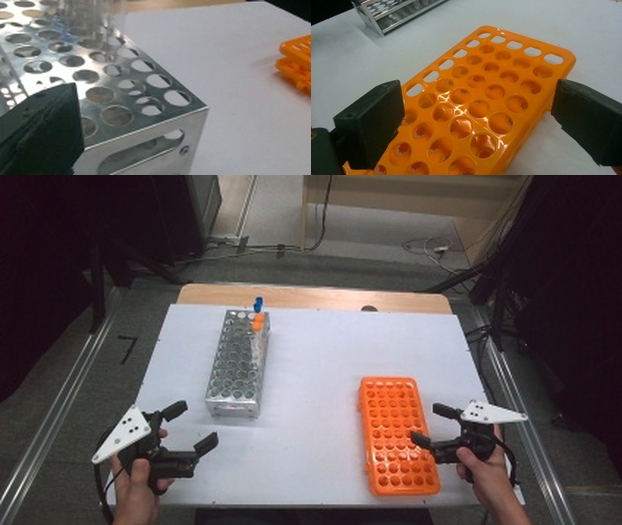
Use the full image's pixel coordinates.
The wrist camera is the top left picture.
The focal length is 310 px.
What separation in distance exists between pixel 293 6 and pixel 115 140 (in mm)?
1397

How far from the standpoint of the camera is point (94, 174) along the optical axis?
182mm

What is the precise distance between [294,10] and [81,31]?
4.299ft

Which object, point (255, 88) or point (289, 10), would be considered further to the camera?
point (289, 10)

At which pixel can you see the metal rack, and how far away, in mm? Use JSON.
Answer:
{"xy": [84, 80], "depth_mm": 219}

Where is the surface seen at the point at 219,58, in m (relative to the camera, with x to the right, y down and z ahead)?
(0.095, -0.044, 0.444)

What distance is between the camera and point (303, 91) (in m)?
0.39

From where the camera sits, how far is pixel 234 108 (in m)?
0.34

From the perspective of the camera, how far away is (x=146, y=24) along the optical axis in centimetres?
50.4

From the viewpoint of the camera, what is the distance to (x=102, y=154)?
17.7 cm

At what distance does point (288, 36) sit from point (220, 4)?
0.711 feet

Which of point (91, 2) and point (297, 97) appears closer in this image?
point (91, 2)

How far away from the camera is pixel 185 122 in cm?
20.7

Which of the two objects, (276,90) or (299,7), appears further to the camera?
(299,7)

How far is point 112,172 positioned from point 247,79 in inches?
10.48

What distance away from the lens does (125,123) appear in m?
0.19

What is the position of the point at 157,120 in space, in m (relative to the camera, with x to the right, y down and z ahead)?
(0.002, 0.021, 0.195)

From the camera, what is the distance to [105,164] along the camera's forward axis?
0.631 ft
